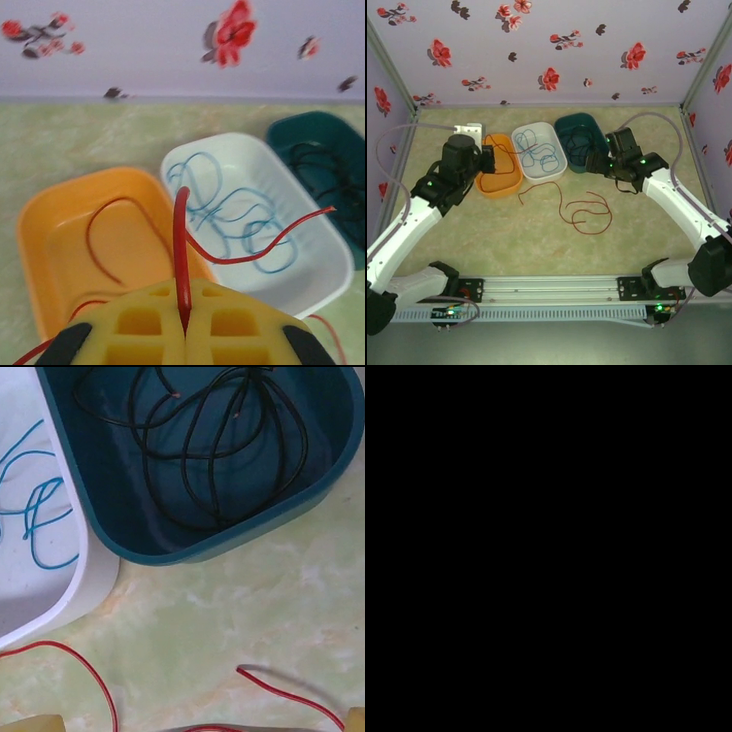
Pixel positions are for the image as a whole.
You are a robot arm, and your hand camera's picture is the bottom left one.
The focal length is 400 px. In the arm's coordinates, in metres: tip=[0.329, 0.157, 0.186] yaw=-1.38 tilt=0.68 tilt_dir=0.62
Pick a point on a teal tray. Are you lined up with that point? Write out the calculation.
Teal tray: pixel (205, 548)
Going straight down, the gripper lands at: (292, 676)
Error right in the image ≈ -0.033 m
Error up in the image ≈ 0.072 m
Image right, in the arm's axes = (cos(yaw), sin(yaw)) = (cos(-1.38), sin(-1.38)) = (0.190, -0.982)
Image up, in the arm's axes = (-sin(yaw), cos(yaw)) = (0.982, 0.190)
Move = error right × image right + error up × image up = -0.033 × (0.190, -0.982) + 0.072 × (0.982, 0.190) = (0.064, 0.046) m
Goal = tip + move = (0.329, 0.157) + (0.064, 0.046) = (0.393, 0.203) m
Distance to move = √(0.064² + 0.046²) = 0.079 m
Lined up (within 0.02 m)? 0.079 ≥ 0.02, so no
